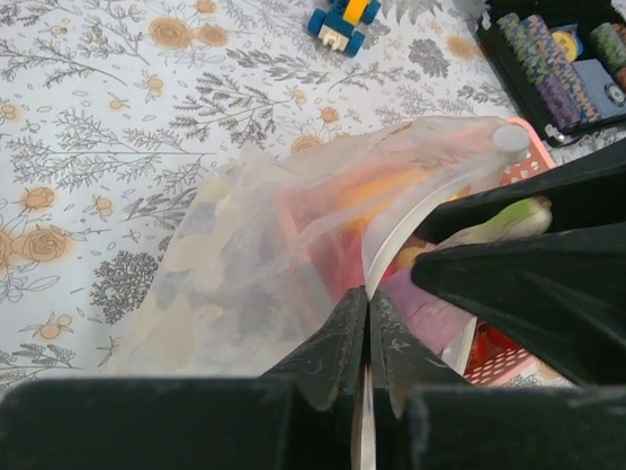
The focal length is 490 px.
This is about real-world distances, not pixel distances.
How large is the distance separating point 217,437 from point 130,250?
39.7 centimetres

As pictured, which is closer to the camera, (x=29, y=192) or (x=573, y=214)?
(x=573, y=214)

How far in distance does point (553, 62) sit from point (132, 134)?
0.513 m

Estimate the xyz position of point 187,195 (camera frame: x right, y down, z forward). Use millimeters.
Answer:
(-107, -34, 437)

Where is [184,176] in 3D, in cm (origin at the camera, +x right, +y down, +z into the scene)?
(-11.1, -5.1, 44.3)

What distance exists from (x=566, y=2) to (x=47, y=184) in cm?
70.6

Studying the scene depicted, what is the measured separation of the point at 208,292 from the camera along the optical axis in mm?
352

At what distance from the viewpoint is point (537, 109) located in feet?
1.900

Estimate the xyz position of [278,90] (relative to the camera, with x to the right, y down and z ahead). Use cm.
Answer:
(-3.4, -14.9, 50.9)

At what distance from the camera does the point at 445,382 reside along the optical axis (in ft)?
0.256

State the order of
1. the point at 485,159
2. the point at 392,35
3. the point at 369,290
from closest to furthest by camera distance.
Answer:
the point at 369,290 → the point at 485,159 → the point at 392,35

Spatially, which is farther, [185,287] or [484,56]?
[484,56]

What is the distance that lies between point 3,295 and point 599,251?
15.21 inches

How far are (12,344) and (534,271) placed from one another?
1.169 feet

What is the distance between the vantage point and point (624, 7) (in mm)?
816

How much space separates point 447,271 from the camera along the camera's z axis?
0.494ft

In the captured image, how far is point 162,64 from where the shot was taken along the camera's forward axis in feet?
1.583

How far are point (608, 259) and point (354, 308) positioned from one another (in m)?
0.071

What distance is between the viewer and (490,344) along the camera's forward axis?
1.321 feet

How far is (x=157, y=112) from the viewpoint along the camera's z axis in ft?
1.513

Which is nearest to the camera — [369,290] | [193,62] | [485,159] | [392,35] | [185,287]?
[369,290]

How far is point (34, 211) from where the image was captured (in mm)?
398

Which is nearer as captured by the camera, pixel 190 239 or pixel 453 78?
pixel 190 239
